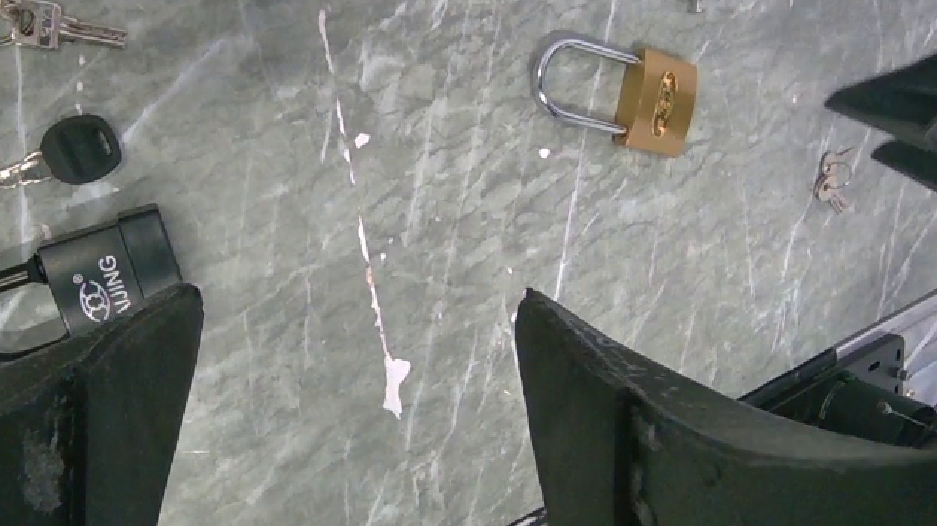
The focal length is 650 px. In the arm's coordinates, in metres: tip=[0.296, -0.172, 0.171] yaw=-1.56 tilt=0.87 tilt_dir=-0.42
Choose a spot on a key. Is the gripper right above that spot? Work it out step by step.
Key: pixel (45, 29)
Going straight down, the gripper lands at: (214, 222)
Gap right in the picture ≈ -0.065 m
Gap up in the picture ≈ 0.080 m
Picture right, in the arm's axes = (cos(yaw), sin(yaw)) = (cos(-1.56), sin(-1.56)) = (0.011, -1.000)
Picture up, in the arm's axes = (-sin(yaw), cos(yaw)) = (1.000, 0.011)
Move = gap right × picture right + gap up × picture up = -0.065 × (0.011, -1.000) + 0.080 × (1.000, 0.011) = (0.079, 0.066) m
Target = tip + move = (0.296, -0.172) + (0.079, 0.066) = (0.375, -0.106) m
Distance to move = √(0.079² + 0.066²) = 0.103 m
Lined up (within 0.02 m)? 0.103 ≥ 0.02, so no
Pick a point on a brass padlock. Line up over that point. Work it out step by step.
Brass padlock: pixel (647, 128)
Going straight down, the gripper lands at: (214, 222)
Gap right in the picture ≈ 0.247 m
Gap up in the picture ≈ 0.046 m
Picture right, in the arm's axes = (cos(yaw), sin(yaw)) = (cos(-1.56), sin(-1.56)) = (0.011, -1.000)
Picture up, in the arm's axes = (-sin(yaw), cos(yaw)) = (1.000, 0.011)
Move = gap right × picture right + gap up × picture up = 0.247 × (0.011, -1.000) + 0.046 × (1.000, 0.011) = (0.049, -0.246) m
Target = tip + move = (0.296, -0.172) + (0.049, -0.246) = (0.345, -0.418) m
Distance to move = √(0.049² + (-0.246)²) = 0.251 m
Lined up before the move (within 0.02 m)? 0.251 ≥ 0.02, so no
